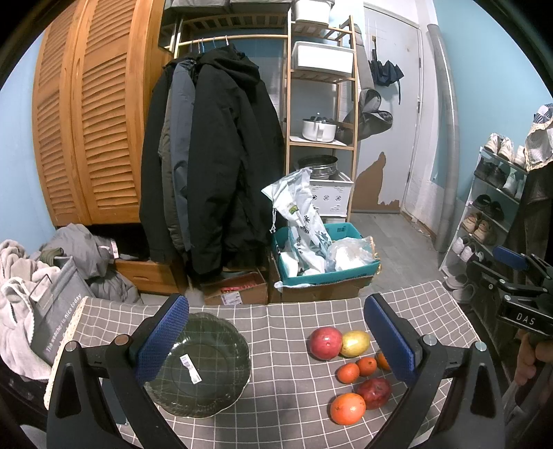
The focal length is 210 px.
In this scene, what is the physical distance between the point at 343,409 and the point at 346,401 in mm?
17

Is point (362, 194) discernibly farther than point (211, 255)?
Yes

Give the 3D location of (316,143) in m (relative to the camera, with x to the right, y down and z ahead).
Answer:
(0.167, -0.361, 0.793)

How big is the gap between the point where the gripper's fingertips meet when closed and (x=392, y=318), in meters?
0.07

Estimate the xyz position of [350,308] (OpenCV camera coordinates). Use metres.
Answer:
(0.195, 0.193, 0.496)

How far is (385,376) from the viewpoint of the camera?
13.44 inches

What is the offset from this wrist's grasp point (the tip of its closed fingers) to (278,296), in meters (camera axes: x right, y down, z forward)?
(0.011, 0.198, 0.625)

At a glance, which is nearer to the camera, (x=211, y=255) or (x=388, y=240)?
(x=211, y=255)

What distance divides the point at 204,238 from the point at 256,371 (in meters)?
0.42

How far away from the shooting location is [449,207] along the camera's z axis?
1195 millimetres

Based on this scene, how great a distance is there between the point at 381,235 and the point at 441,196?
694mm

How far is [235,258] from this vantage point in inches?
41.60

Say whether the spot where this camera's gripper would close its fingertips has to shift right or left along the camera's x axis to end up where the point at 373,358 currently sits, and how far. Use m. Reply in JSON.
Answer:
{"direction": "right", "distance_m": 0.208}

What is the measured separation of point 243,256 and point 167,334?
3.249ft

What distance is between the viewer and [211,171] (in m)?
0.56

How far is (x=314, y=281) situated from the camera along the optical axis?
2.146 ft

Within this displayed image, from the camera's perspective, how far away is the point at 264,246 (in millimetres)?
773

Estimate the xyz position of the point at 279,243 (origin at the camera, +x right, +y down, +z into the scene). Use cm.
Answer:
(1.7, 4.0, 82.0)

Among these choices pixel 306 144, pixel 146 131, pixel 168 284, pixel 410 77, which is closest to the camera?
pixel 146 131

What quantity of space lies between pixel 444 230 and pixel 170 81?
6.194 ft

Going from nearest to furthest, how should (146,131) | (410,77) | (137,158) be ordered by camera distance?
(146,131) → (137,158) → (410,77)

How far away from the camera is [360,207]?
72.98 inches

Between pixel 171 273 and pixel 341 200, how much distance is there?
32.09 inches

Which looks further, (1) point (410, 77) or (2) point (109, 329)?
(1) point (410, 77)

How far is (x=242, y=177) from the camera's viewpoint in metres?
0.66

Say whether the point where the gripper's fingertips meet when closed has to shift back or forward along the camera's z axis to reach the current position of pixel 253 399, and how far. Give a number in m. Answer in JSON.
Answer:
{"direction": "forward", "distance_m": 0.177}

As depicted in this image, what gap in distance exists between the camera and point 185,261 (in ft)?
3.15
